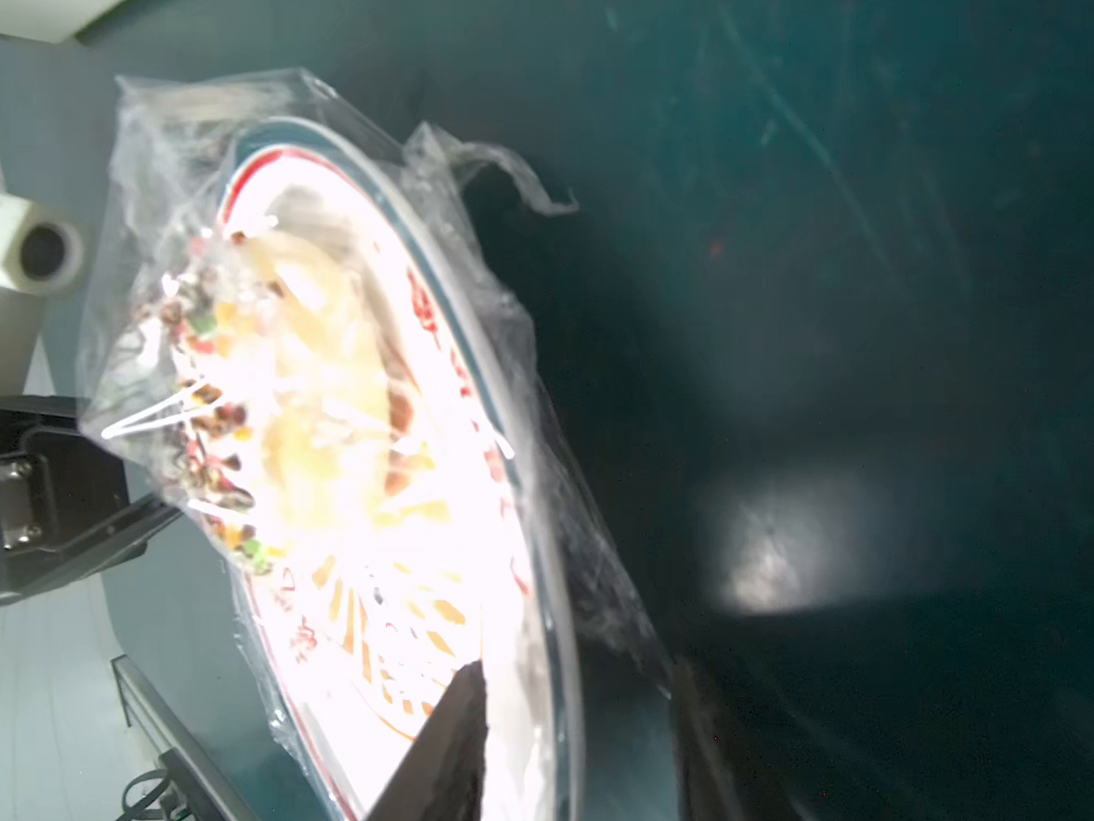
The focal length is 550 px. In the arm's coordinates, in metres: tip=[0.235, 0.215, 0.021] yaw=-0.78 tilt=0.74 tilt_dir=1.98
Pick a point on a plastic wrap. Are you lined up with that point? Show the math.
Plastic wrap: at (308, 372)
Where the gripper would land if lowered vertically: (585, 710)
Error right in the picture ≈ -0.058 m
Error up in the picture ≈ 0.051 m
Picture right, in the arm's axes = (cos(yaw), sin(yaw)) = (cos(-0.78), sin(-0.78)) = (0.711, -0.703)
Picture up, in the arm's axes = (-sin(yaw), cos(yaw)) = (0.703, 0.711)
Move = error right × picture right + error up × picture up = -0.058 × (0.711, -0.703) + 0.051 × (0.703, 0.711) = (-0.005, 0.077) m
Target = tip + move = (0.235, 0.215) + (-0.005, 0.077) = (0.230, 0.292) m
Distance to move = √((-0.005)² + 0.077²) = 0.077 m
Lined up (within 0.02 m)? 0.077 ≥ 0.02, so no
